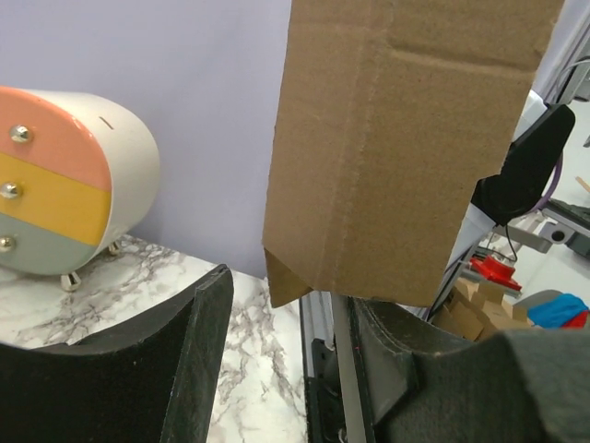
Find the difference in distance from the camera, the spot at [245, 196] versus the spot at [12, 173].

29.2 cm.

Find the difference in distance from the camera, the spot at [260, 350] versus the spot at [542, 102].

18.8 cm.

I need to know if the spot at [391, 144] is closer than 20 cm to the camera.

Yes.

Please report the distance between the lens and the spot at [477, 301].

100.6 cm.

